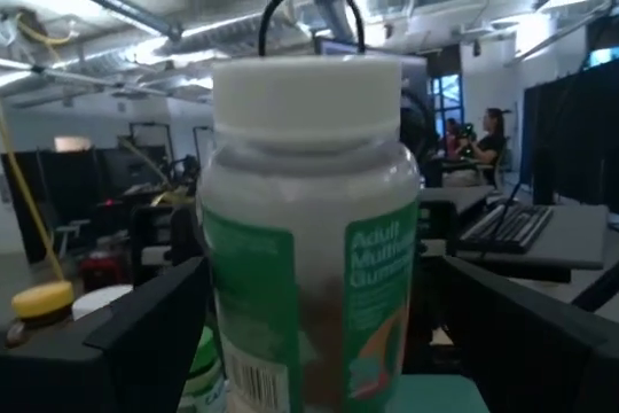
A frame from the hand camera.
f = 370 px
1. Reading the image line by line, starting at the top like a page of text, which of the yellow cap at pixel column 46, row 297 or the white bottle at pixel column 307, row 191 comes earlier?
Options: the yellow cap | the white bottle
the white bottle
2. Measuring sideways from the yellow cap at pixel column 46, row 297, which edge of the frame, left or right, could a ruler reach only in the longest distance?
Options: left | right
right
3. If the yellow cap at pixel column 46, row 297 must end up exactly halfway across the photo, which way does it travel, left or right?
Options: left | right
right
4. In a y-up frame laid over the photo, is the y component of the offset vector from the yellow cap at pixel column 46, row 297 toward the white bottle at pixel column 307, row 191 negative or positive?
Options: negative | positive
positive
